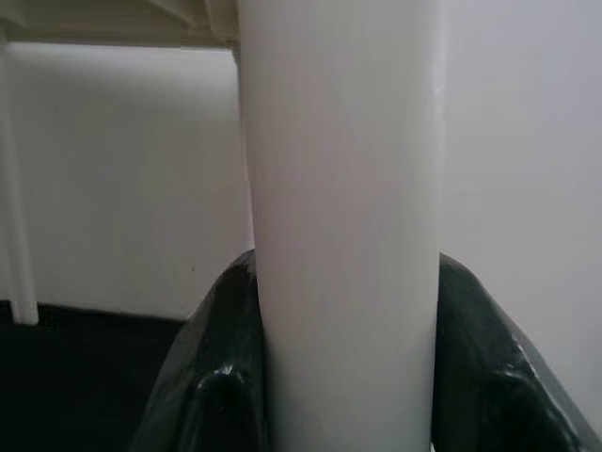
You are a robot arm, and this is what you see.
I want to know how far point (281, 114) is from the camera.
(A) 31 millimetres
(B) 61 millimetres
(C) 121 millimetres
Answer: B
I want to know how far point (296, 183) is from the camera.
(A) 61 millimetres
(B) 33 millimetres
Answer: A
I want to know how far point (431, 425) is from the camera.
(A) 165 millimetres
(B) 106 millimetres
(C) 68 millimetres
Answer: C
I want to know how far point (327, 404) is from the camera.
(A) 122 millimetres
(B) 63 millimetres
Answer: B
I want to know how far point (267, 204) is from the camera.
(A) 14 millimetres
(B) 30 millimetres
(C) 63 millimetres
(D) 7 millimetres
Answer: C
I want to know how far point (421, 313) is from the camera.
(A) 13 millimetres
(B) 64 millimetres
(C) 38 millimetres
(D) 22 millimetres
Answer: B
